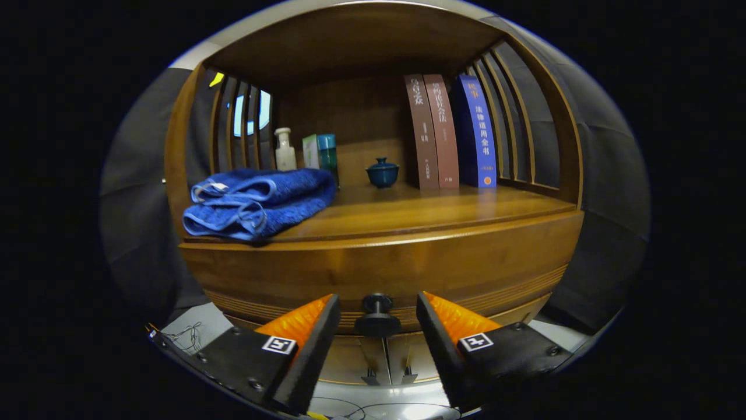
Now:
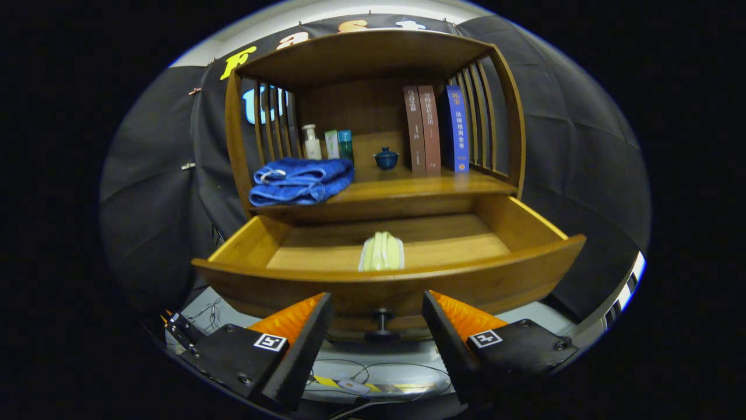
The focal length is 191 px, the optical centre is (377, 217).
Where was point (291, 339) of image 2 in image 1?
on the gripper
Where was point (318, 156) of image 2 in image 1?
[289, 168]
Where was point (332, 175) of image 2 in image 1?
[290, 190]
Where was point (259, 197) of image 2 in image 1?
[194, 222]
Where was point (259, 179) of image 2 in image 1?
[195, 196]
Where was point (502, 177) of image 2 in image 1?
[549, 190]
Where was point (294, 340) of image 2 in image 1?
on the gripper
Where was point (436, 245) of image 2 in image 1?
hidden
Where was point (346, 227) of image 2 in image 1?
hidden
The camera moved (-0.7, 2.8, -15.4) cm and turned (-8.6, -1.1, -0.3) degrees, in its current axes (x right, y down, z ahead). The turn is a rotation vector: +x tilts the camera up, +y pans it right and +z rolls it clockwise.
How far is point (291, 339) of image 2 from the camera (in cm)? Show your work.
In image 1: it moves with the camera, so can't triangulate
Depth ≈ 7.1 cm
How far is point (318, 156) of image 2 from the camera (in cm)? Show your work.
In image 1: (289, 168)
Lens distortion: too large to triangulate
Depth ≈ 50.2 cm
